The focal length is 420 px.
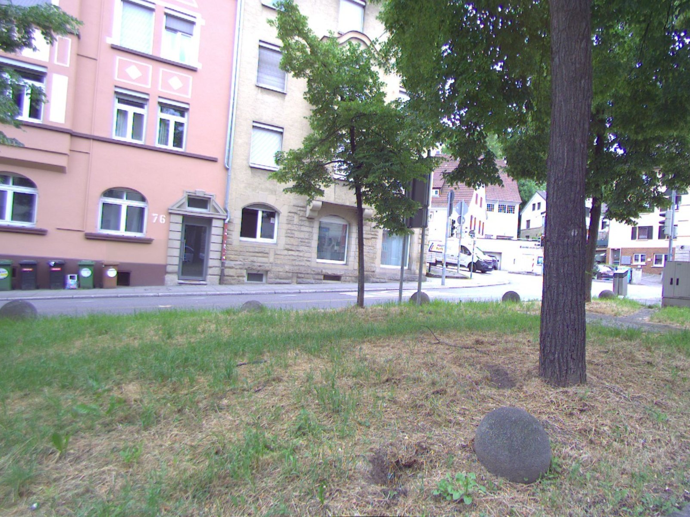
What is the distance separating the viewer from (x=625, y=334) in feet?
18.8

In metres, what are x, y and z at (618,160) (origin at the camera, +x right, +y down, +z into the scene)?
(6.62, -2.28, 9.86)

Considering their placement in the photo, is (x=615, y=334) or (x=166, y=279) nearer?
(x=615, y=334)

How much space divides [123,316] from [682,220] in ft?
167

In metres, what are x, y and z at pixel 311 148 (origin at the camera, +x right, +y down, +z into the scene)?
(-0.62, -2.00, 8.13)

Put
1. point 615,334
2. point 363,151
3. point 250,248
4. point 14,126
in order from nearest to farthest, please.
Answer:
point 615,334 → point 363,151 → point 14,126 → point 250,248

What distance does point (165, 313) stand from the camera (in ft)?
19.9

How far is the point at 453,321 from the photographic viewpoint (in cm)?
568

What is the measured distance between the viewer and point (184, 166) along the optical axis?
1659cm

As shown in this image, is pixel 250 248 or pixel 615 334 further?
pixel 250 248

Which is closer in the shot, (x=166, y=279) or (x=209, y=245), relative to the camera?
(x=166, y=279)

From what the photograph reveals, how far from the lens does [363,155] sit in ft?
25.0

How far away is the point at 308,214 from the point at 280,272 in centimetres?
272

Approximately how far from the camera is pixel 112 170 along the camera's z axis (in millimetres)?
15547

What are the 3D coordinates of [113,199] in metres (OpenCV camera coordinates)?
(-9.99, -2.46, 19.22)

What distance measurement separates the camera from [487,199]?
204 ft

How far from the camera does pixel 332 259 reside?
64.9 feet

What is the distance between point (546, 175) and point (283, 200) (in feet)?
49.4

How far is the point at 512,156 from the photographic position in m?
6.16

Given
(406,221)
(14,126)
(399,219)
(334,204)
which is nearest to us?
(406,221)

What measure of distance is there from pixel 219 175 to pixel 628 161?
13.7 m

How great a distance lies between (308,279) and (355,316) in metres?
12.9

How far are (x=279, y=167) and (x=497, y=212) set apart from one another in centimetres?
6020
